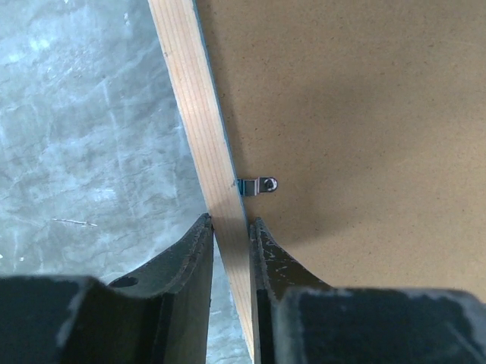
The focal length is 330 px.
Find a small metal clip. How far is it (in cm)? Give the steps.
Location: (263, 185)
Opposite edges: (239, 188), (277, 185)
Apparent size = √((277 - 239)² + (188 - 185)²) = 38 px
True size ≈ 1.8 cm
Depth = focal length × true size / apparent size = 330 × 1.8 / 38 = 15.6 cm
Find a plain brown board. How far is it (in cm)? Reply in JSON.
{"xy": [394, 100], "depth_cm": 14.4}
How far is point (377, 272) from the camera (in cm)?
17.8
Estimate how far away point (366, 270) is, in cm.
17.7
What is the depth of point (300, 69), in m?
0.136
